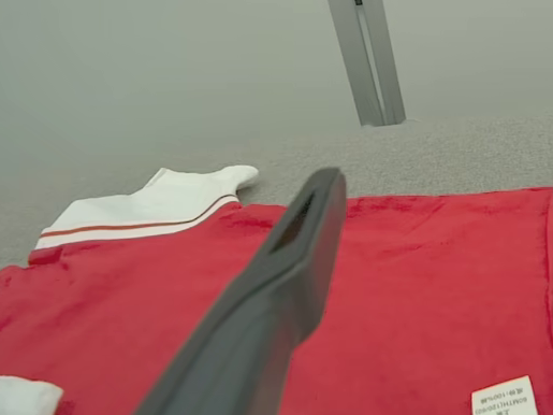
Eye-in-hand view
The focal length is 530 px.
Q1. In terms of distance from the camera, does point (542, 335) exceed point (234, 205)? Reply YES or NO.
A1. NO.

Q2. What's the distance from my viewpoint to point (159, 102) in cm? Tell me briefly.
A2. The camera is 95.9 centimetres from point (159, 102).

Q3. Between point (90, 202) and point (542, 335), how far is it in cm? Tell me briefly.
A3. About 36.0 centimetres.

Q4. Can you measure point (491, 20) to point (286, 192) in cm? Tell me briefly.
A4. Looks like 46.1 centimetres.

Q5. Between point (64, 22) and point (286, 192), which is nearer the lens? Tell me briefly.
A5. Point (286, 192) is closest.

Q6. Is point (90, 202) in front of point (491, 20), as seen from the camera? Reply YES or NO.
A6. YES.

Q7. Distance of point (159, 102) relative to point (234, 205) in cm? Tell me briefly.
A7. Approximately 60.1 centimetres.

